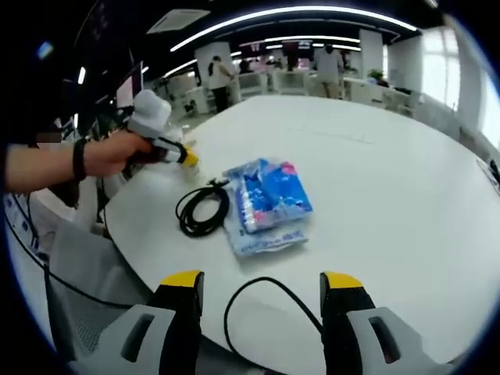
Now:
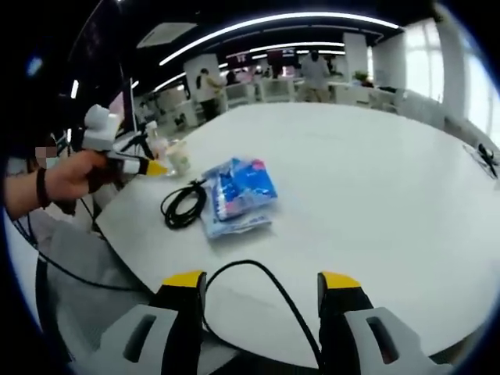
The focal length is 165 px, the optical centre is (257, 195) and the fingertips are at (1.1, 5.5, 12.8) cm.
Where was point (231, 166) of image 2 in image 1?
[259, 167]
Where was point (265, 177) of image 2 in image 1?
[297, 184]
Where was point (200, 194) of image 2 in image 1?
[221, 198]
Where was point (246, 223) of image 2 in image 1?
[279, 240]
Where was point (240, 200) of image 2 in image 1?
[274, 213]
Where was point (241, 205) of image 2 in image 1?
[274, 218]
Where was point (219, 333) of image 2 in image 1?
[243, 353]
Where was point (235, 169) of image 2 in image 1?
[263, 172]
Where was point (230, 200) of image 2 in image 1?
[260, 209]
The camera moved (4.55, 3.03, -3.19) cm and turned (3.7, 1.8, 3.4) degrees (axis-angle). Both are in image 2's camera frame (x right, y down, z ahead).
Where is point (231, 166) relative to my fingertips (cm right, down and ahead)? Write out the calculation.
Same point in image 1: (259, 167)
Lens distortion: small
Corrected for the turn = (259, 167) rotated by (-3.7, -1.8, -3.4) degrees = (252, 178)
Disparity in x = 252 − 231 = 21 px
Pixels from centre = 252 − 257 = -5 px
Depth = (focal length × move right − pixels from centre × move ahead) / disparity = (165 × 4.55 − (-5) × (-3.19)) / 21 = (750.75 − 15.95) / 21 = 734.8 / 21 = 35.0 cm
Right of the camera = (x − centre x) × depth / focal length = (231 − 257) × 35.0 / 165 = -5.5 cm
Down from the camera = (y − centre y) × depth / focal length = (166 − 195) × 35.0 / 165 = -6.2 cm
Offset = (right, down, depth) − fingertips = (-5.5, -6.2, 35.0) − (1.1, 5.5, 12.8) = (-6.6, -11.7, 22.2) cm
If I closed now, would that point be between the fingertips? no
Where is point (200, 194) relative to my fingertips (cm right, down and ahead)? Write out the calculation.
Same point in image 1: (221, 198)
Lens distortion: too large to triangulate
Depth by eye ≈ 32.6 cm
Right of the camera ≈ -11.7 cm
Down from the camera ≈ 0.0 cm
Offset = (right, down, depth) − fingertips = (-11.7, 0.0, 32.6) − (1.1, 5.5, 12.8) = (-12.8, -5.5, 19.8) cm
If I closed now, would that point be between the fingertips? no
